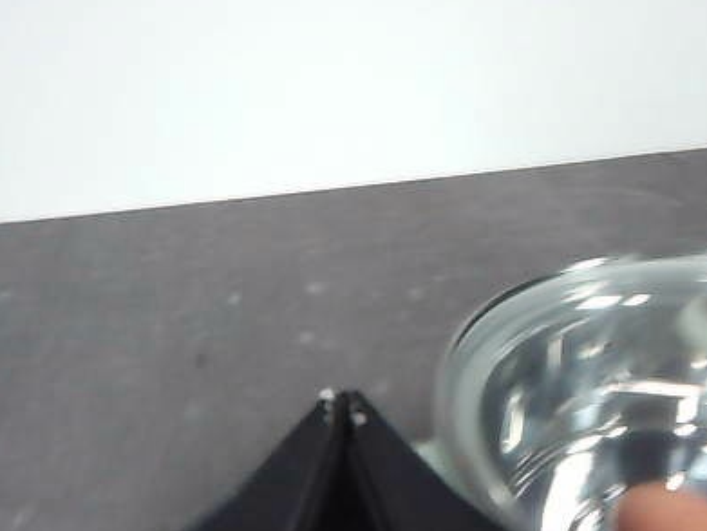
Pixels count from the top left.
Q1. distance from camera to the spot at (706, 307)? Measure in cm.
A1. Estimated at 30.1 cm.

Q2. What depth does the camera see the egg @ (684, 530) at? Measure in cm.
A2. Depth: 30.9 cm.

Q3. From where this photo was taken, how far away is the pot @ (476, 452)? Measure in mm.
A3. That's 290 mm.

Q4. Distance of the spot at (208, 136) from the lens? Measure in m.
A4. Somewhere near 0.767 m.

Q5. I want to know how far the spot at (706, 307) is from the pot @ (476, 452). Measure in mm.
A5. The distance is about 99 mm.

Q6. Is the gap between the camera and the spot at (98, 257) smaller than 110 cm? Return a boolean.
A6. true

